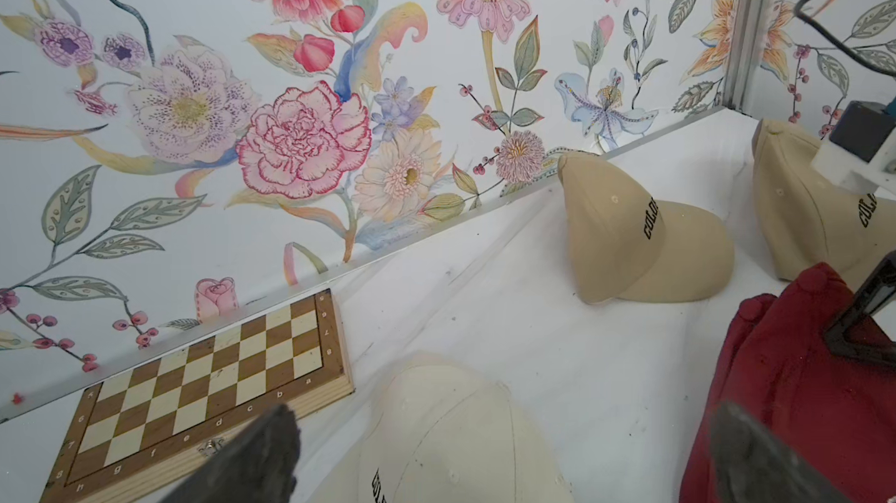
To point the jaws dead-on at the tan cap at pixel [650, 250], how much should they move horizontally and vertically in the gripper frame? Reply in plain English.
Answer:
To line the gripper up with the tan cap at pixel [650, 250] in its own frame, it should move 16.3 cm to the right and 18.1 cm down.
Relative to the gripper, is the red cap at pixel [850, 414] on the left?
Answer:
nope
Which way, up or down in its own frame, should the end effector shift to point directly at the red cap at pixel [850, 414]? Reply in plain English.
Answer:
In the gripper frame, pointing straight at the red cap at pixel [850, 414] requires the gripper to move down.
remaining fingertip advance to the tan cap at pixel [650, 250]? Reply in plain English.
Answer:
Along where the gripper points, the separation between its tips and the tan cap at pixel [650, 250] is 33.0 cm.
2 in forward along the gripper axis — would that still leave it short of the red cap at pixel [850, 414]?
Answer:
yep
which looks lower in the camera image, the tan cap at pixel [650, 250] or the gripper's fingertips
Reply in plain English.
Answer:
In the camera image, the gripper's fingertips appear lower than the tan cap at pixel [650, 250].
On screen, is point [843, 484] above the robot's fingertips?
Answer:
Nope.
